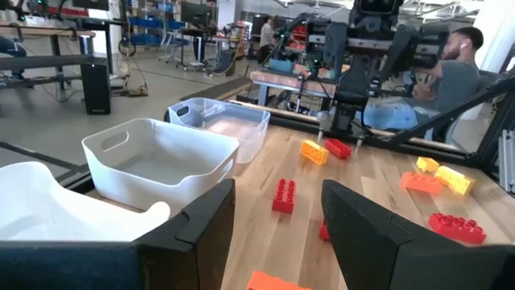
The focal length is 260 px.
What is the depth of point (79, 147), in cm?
227.2
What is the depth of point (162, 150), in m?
0.47
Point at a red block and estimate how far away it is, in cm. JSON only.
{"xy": [455, 228], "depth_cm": 38.4}
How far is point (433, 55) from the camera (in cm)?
35.2
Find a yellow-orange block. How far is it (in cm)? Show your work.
Pixel: (314, 151)
Edges: (301, 145), (327, 159)
Apparent size = sqrt((327 - 301)**2 + (159 - 145)**2) = 30 px
Actual size ~ 6.7 cm
Distance from the camera = focal length * actual size / apparent size = 260 * 6.7 / 30 = 58.1 cm
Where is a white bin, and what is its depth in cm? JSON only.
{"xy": [158, 161], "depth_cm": 47.3}
